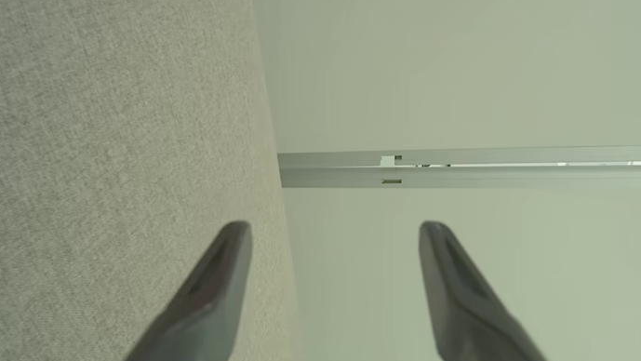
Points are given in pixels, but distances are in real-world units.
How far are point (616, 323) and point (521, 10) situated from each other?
58.6 centimetres

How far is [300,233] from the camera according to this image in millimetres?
889

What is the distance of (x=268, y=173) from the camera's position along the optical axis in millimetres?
390

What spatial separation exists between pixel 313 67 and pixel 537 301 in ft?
1.906

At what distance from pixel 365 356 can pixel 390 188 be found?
0.386 meters

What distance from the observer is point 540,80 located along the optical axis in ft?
2.301

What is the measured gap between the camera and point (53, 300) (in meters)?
0.157

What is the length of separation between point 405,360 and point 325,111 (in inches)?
21.53

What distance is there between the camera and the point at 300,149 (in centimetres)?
81.4

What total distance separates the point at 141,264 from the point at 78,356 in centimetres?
4.8

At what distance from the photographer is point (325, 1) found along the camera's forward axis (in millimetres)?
698

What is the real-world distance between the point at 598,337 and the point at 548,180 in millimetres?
339

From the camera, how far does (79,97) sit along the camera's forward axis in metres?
0.170

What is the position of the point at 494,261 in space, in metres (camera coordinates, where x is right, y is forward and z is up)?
(0.317, 0.824, -0.149)

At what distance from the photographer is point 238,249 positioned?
9.7cm

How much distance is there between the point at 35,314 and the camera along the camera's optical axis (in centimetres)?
15.1

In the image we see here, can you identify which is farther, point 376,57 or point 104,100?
point 376,57

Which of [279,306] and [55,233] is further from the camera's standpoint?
[279,306]

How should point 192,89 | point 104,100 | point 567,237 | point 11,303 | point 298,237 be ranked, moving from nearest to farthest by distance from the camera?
point 11,303
point 104,100
point 192,89
point 567,237
point 298,237

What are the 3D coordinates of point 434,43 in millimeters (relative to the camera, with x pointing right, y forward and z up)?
(171, 704, 206)

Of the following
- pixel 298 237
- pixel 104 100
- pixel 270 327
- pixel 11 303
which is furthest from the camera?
pixel 298 237

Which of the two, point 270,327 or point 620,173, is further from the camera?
point 620,173

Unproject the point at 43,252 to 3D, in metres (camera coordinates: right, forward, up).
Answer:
(-0.096, 0.154, -0.025)
